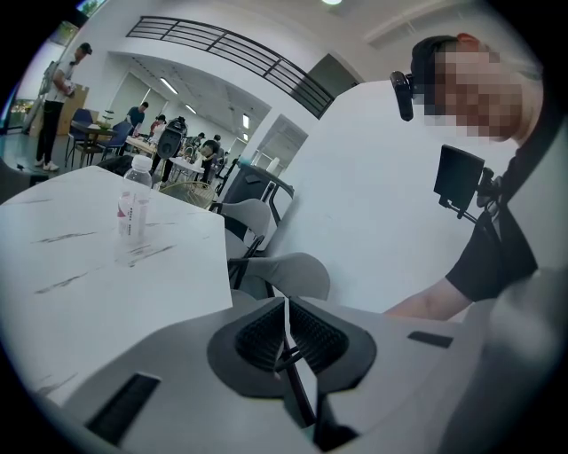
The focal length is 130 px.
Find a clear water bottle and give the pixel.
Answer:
(131,209)

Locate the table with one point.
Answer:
(98,265)

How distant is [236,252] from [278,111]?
2.76 meters

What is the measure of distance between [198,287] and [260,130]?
2.85 m

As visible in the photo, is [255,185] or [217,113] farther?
[217,113]

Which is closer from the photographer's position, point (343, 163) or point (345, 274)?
point (345, 274)

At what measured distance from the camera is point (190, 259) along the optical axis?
29.3 cm

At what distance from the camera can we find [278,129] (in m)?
2.95

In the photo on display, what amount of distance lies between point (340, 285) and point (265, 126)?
285.4 centimetres

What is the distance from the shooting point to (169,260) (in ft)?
0.82

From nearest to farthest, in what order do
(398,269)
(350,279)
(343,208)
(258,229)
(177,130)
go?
(398,269)
(350,279)
(343,208)
(258,229)
(177,130)

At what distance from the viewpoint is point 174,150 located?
1.43 meters

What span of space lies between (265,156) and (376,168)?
576.0 cm

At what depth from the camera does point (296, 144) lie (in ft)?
10.94

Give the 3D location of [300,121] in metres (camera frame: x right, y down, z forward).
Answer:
(0.304, -2.194, 2.299)

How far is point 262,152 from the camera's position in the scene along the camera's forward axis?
5533mm

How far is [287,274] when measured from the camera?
70.2 cm

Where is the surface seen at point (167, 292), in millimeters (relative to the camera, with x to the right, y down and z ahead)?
(-224, 122, 191)

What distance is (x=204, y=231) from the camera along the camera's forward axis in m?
0.42
